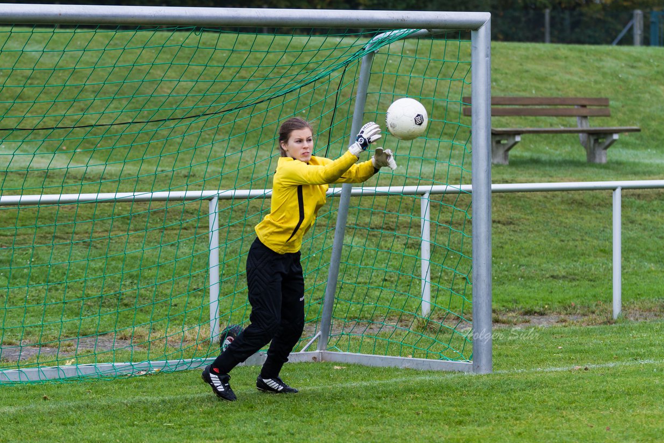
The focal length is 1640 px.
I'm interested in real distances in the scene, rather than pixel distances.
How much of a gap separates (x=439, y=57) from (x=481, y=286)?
92.7ft

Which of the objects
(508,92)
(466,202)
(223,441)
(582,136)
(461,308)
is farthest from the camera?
(508,92)

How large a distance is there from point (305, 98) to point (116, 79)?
4.01 meters

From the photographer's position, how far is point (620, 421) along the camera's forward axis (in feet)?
25.4

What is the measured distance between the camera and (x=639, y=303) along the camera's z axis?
16026mm

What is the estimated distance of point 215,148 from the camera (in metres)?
29.3

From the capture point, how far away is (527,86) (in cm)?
3791

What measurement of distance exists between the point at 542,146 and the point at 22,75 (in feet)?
33.8

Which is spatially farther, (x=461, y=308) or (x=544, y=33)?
(x=544, y=33)

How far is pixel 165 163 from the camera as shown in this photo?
2732cm

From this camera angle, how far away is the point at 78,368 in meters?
11.3

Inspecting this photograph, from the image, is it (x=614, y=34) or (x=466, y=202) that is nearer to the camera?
(x=466, y=202)

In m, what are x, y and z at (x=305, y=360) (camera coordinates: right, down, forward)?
(-0.20, 1.04, 12.26)

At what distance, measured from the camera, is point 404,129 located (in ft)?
30.7

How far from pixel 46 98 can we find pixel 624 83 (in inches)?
620

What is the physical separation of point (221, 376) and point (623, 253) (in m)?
11.2

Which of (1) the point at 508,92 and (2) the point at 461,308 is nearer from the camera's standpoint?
(2) the point at 461,308

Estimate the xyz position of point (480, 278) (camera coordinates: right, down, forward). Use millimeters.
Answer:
(900, 344, 9988)

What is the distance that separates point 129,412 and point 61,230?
10929 mm

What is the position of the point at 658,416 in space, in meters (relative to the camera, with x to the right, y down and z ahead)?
(1.55, 0.93, 7.80)

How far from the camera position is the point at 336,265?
11907 millimetres

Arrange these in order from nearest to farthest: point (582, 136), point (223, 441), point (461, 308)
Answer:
point (223, 441), point (461, 308), point (582, 136)

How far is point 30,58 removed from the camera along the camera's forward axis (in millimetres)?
32945
